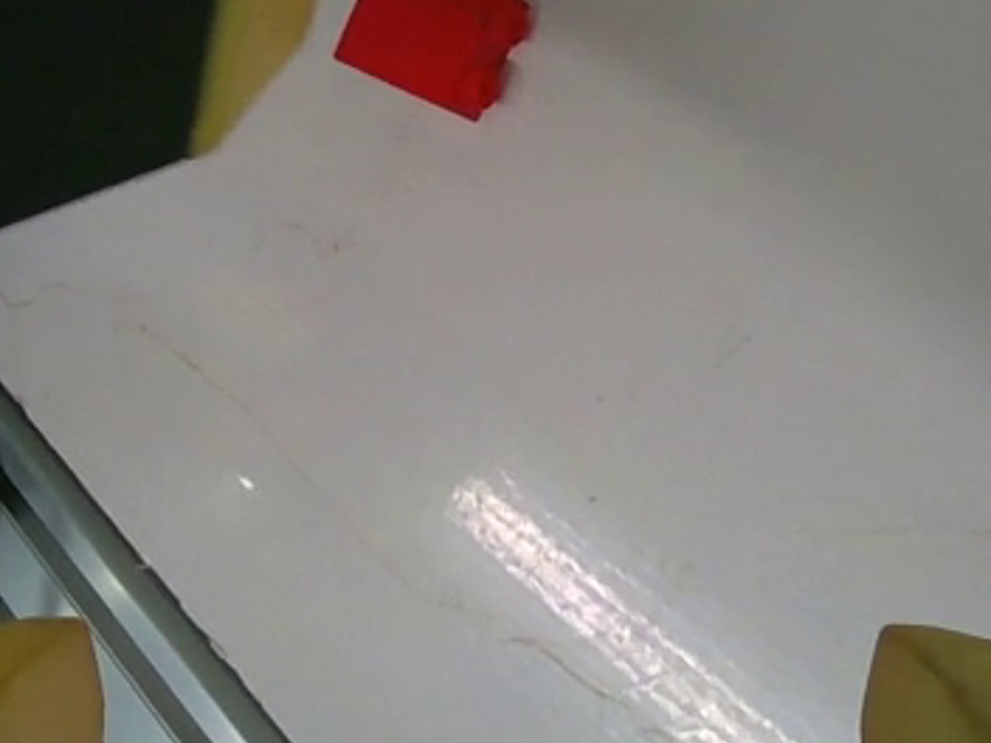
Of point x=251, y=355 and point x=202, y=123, point x=251, y=355 is lower.
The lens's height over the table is 0.222 metres.
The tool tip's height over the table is 0.139 metres.
